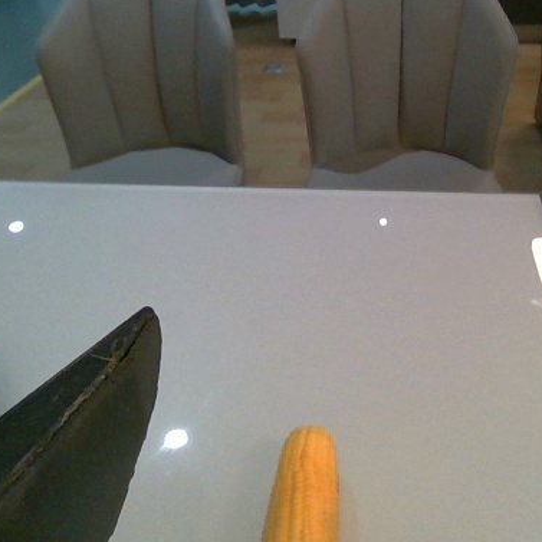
[request] distance camera the corn near <305, 492>
In centimetres, please. Answer in JSON.
[reply] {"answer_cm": 36.8}
[request] In this wrist-cam shot, is the corn near <305, 492> on the left or the right side of the fingers? Answer in JSON.
[reply] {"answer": "left"}
[request] In its own camera frame, must the tool tip rise or drop to point straight at the corn near <305, 492>? Answer in JSON.
[reply] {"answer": "down"}
